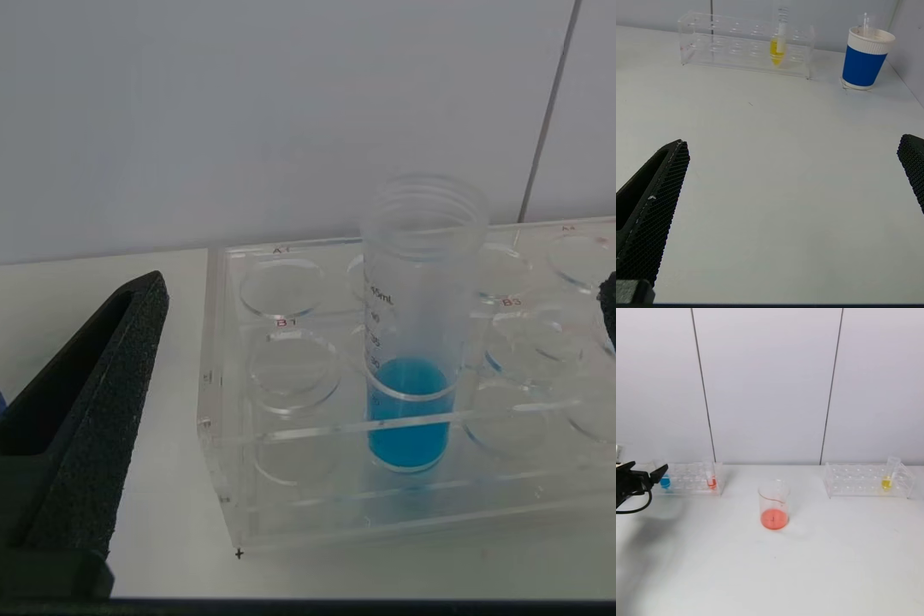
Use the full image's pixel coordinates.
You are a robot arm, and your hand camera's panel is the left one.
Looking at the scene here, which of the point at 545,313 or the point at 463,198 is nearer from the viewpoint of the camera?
the point at 545,313

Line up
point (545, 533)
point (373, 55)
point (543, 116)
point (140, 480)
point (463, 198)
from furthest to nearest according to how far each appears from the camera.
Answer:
point (463, 198) > point (543, 116) > point (373, 55) > point (140, 480) > point (545, 533)

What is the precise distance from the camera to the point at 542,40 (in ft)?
0.871

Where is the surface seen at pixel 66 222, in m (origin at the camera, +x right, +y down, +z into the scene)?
(-0.134, -0.047, 0.314)

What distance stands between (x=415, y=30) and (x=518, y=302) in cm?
13.7

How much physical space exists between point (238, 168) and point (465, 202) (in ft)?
0.445

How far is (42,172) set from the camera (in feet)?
0.959

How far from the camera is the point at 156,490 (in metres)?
0.231

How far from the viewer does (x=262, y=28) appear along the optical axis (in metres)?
0.251

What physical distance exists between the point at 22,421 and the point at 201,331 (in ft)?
0.694

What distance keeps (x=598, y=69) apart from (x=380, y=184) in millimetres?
129

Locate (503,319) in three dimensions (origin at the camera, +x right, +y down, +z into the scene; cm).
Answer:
(8.7, 0.5, 24.0)

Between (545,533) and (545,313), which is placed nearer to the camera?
(545,533)

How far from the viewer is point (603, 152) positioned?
12.41 inches

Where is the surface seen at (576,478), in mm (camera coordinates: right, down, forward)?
(110, 69, 218)

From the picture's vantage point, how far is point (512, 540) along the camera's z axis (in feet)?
0.670

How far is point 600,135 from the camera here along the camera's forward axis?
30.6 centimetres

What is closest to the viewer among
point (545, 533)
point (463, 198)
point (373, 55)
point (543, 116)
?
point (545, 533)

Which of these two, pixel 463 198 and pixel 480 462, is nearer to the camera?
pixel 480 462

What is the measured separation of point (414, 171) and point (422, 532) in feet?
0.638

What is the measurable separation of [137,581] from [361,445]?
0.095 meters

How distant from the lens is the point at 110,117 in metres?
0.275

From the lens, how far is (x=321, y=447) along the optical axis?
0.701ft
